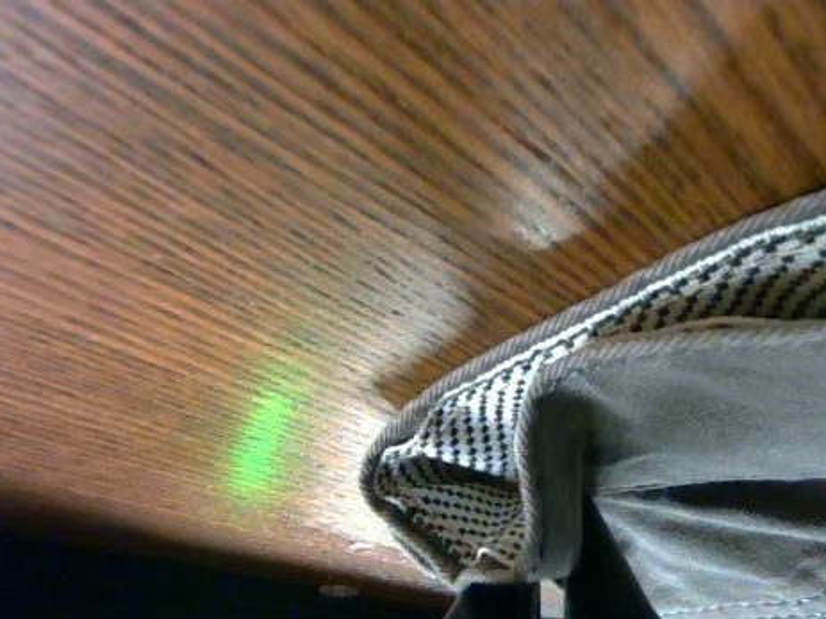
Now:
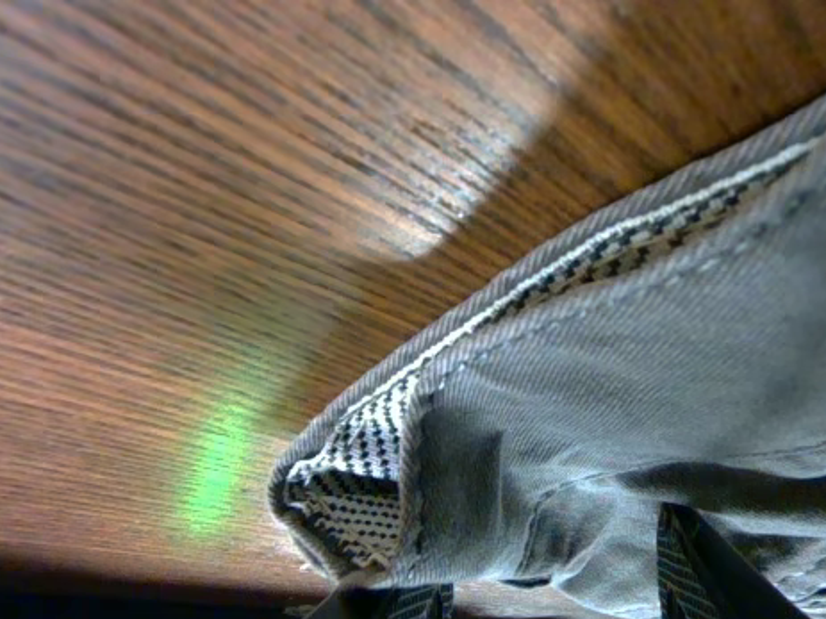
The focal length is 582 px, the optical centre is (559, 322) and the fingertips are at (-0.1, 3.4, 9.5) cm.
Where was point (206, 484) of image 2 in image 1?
[286, 456]
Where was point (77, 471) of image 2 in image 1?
[170, 432]
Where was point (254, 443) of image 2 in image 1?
[345, 419]
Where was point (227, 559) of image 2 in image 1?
[282, 532]
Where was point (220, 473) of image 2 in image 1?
[304, 446]
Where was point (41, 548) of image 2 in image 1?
[113, 504]
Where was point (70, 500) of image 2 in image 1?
[155, 459]
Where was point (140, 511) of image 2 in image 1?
[216, 476]
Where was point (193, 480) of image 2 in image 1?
[275, 451]
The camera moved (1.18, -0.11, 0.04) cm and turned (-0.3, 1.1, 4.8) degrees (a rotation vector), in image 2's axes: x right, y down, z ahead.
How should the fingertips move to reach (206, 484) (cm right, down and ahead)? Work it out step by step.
Same point in image 1: (286, 456)
Lens distortion: small
Without the rotation = (286, 456) rotated by (0.3, -1.1, -4.8) degrees = (285, 477)
Shift in x = 285 − 206 = 79 px
Pixels from centre = 285 − 559 = -274 px
Depth = (focal length × move right − pixels from centre × move ahead) ÷ shift = (582 × 1.18 − (-274) × 0.04) ÷ 79 = (686.76 − (-10.96)) ÷ 79 = 697.72 ÷ 79 = 8.8 cm
Right of the camera = (x − centre x) × depth ÷ focal length = (206 − 559) × 8.8 ÷ 582 = -5.3 cm
Down from the camera = (y − centre y) × depth ÷ focal length = (484 − 322) × 8.8 ÷ 582 = 2.4 cm
From the fingertips = (right, down, depth) − fingertips = (-5.3, 2.4, 8.8) − (-0.1, 3.4, 9.5) = (-5.2, -1.0, -0.7) cm
Between the fingers? no
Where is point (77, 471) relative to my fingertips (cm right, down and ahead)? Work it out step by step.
Same point in image 1: (170, 432)
Lens distortion: small
Without the rotation = (170, 432) rotated by (0.3, -1.1, -4.8) degrees = (165, 463)
Shift in x = 165 − 77 = 88 px
Pixels from centre = 165 − 559 = -394 px
Depth = (focal length × move right − pixels from centre × move ahead) ÷ shift = (582 × 1.18 − (-394) × 0.04) ÷ 88 = (686.76 − (-15.76)) ÷ 88 = 702.52 ÷ 88 = 8.0 cm
Right of the camera = (x − centre x) × depth ÷ focal length = (77 − 559) × 8.0 ÷ 582 = -6.6 cm
Down from the camera = (y − centre y) × depth ÷ focal length = (471 − 322) × 8.0 ÷ 582 = 2.0 cm
From the fingertips = (right, down, depth) − fingertips = (-6.6, 2.0, 8.0) − (-0.1, 3.4, 9.5) = (-6.5, -1.4, -1.5) cm
Between the fingers? no
